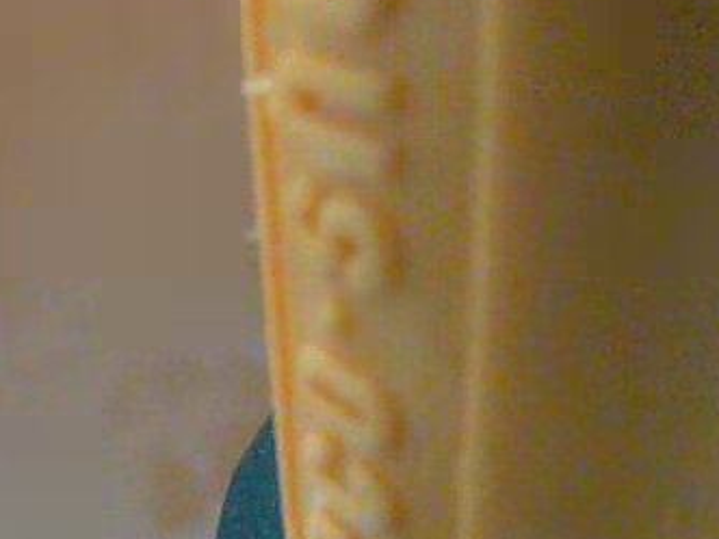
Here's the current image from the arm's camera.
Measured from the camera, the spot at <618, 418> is 53 millimeters away.
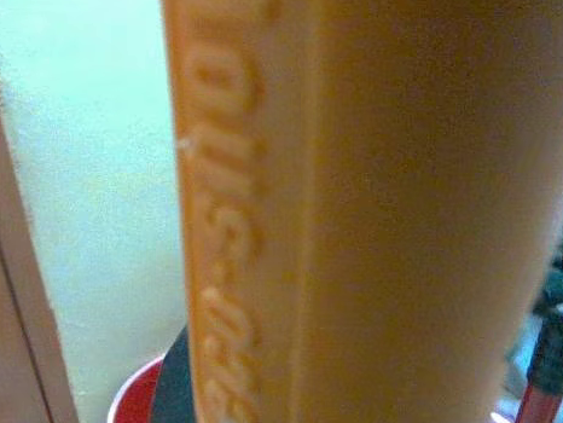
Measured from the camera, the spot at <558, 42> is 40 millimeters away.
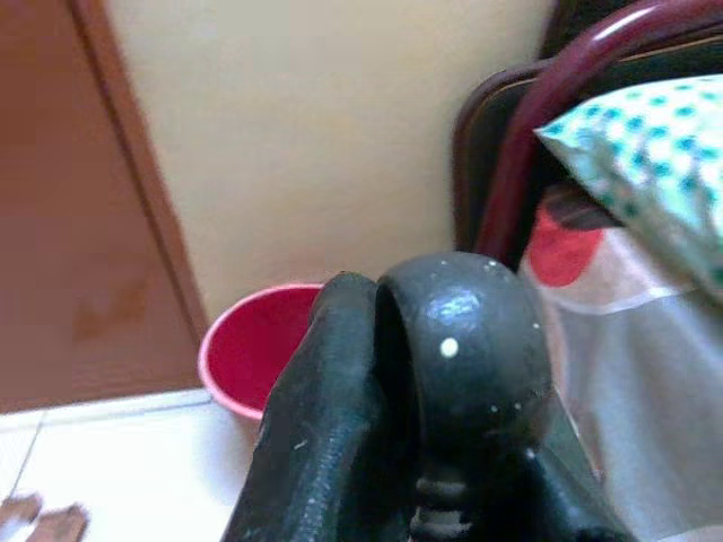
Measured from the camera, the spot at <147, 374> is 865 millimeters away.
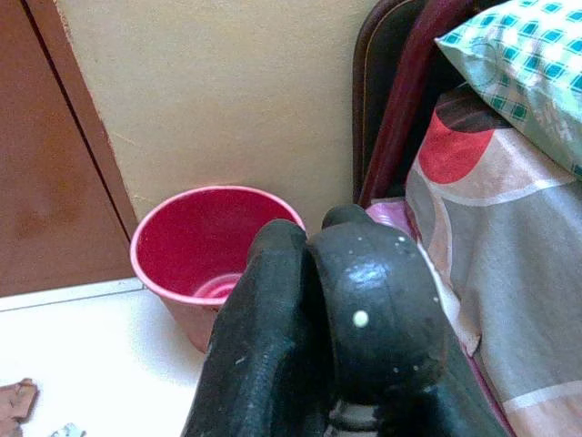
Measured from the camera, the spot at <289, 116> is 621 millimeters away.
